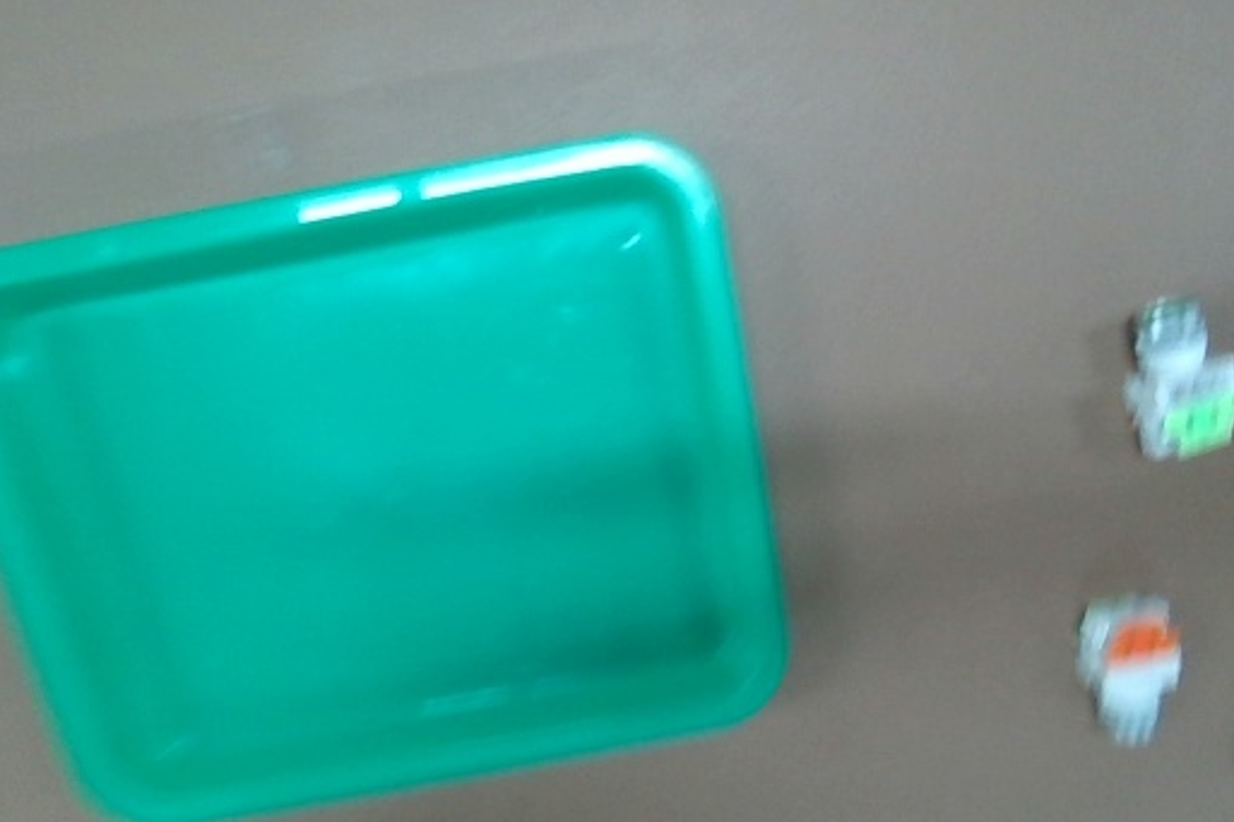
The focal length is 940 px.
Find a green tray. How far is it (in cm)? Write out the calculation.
Location: (366, 479)
Opposite edges: (298, 195), (403, 787)
Size in the image = sqrt((403 - 298)^2 + (787 - 195)^2) = 601 px
Physical size ≈ 27.4 cm
Depth = focal length * physical size / size in the image = 940 * 27.4 / 601 = 42.9 cm
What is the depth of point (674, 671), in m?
0.461
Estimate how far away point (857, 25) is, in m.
0.392
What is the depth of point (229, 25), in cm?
37.9
